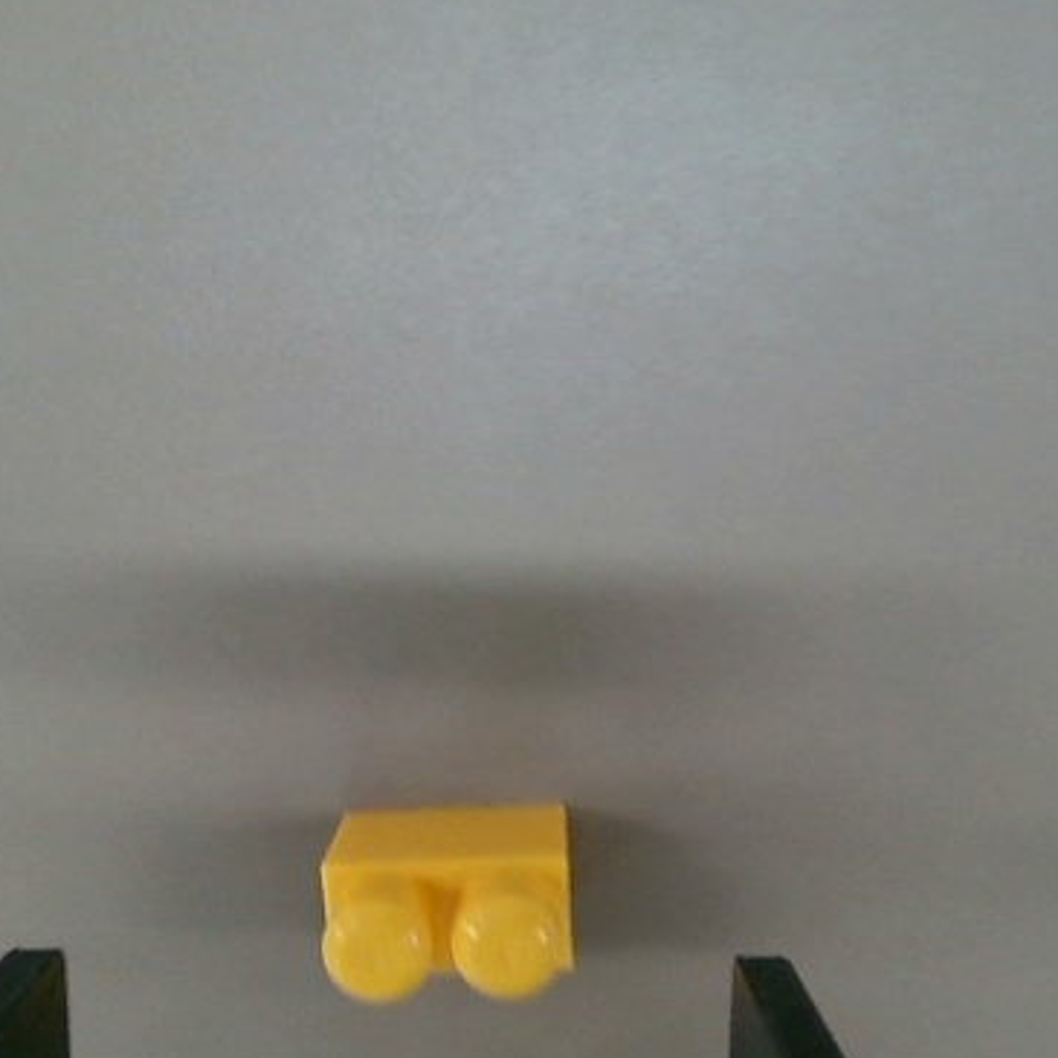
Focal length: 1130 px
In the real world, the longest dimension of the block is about 6cm.
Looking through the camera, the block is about 29cm away.
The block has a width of 4cm.
